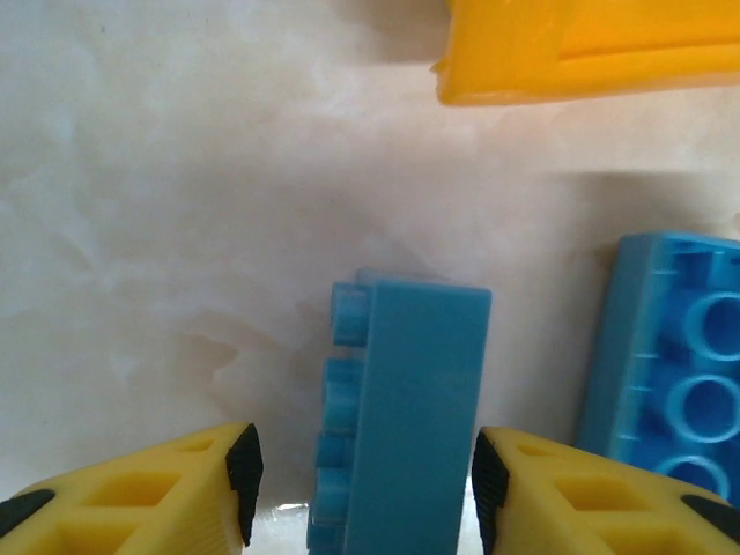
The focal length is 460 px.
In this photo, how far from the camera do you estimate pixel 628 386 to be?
0.306ft

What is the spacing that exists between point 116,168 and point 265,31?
42 millimetres

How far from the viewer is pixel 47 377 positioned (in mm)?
97

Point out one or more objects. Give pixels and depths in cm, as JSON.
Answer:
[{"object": "blue lego", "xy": [411, 405], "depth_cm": 7.4}]

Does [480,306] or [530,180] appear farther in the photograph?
[530,180]

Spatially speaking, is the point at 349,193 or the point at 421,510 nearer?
the point at 421,510

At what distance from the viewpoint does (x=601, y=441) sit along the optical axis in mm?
98

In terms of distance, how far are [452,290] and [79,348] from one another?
0.080 m

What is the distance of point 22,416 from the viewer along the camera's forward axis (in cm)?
9.7

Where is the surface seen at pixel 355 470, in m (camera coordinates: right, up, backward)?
(-0.001, -0.031, -0.074)

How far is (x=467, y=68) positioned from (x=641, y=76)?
30 mm

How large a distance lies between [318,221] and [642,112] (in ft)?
0.259

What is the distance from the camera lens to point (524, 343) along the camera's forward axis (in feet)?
0.349

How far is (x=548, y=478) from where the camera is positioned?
69mm

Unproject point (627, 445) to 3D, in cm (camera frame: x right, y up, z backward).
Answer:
(5.5, -3.4, -9.3)

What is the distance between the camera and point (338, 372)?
0.289 ft

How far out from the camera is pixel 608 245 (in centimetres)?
10.6
